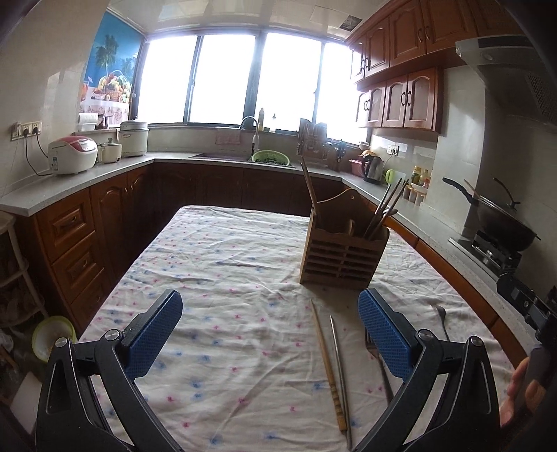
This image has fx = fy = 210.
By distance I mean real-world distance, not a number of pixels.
As the crow flies, the spot at (204, 199) to the spot at (108, 192) is 0.740 meters.
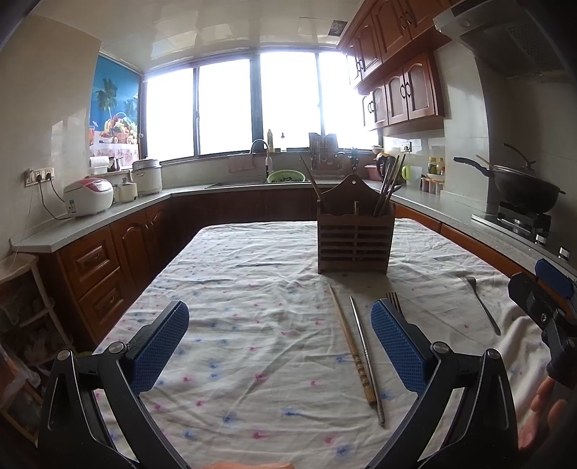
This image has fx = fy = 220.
As the crow flies, the spot at (209, 108) to the spot at (175, 277) is 2.249 meters.
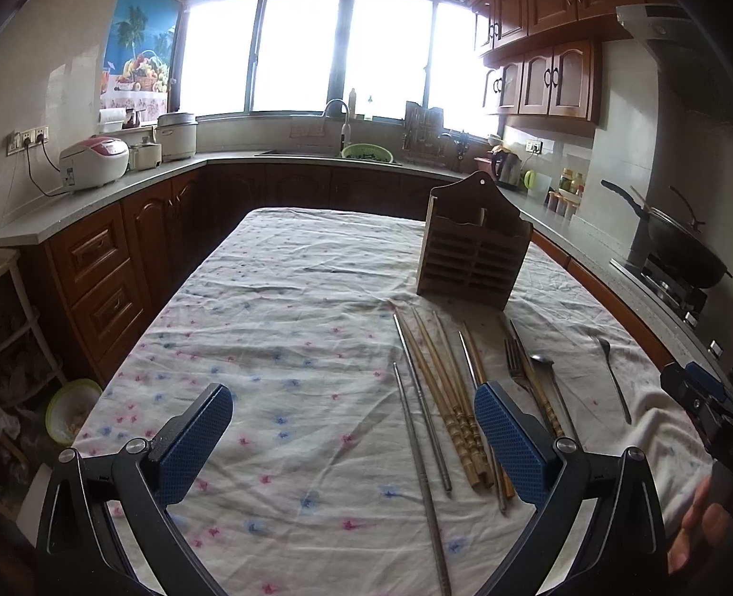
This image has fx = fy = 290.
As the crow flies, the spot at (225, 503) to the spot at (159, 160) is 1.618 meters.
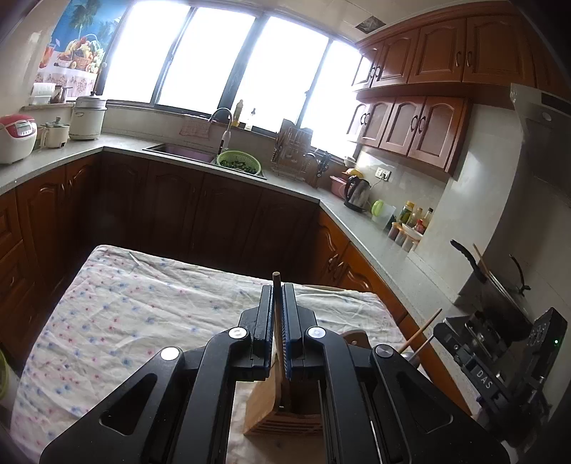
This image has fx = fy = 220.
As the crow flies, the spot at (232, 96) to the spot at (325, 170) is 1.023 meters.
